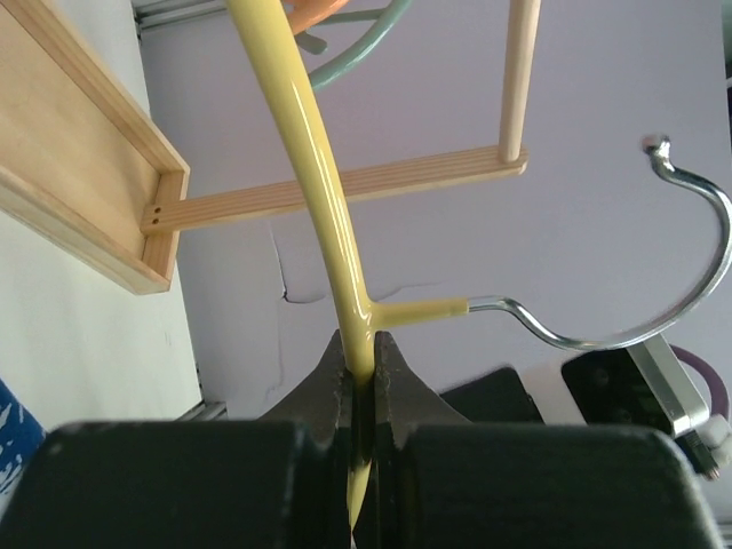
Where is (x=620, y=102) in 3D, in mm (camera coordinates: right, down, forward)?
(424, -282, 734)

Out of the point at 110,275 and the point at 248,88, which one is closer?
the point at 110,275

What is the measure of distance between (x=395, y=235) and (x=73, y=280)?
0.488 m

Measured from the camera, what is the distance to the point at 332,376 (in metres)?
0.095

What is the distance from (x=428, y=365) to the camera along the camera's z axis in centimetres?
80.6

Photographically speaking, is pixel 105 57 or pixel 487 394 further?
pixel 105 57

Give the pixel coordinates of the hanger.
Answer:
(343, 262)

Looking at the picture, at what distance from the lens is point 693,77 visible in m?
0.718

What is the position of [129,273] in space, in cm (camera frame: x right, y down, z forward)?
(-32.6, 0.2, 61.5)

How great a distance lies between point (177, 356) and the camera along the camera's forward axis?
754 millimetres

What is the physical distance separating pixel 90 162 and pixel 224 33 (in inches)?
14.70

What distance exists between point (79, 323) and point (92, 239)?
0.108 meters

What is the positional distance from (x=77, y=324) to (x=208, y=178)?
1.248 feet

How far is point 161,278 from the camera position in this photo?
2.140 feet

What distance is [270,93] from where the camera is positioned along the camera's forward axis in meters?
0.073

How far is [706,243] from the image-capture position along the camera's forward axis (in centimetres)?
73.6

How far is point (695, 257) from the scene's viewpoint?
74.0cm

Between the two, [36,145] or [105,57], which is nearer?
[36,145]
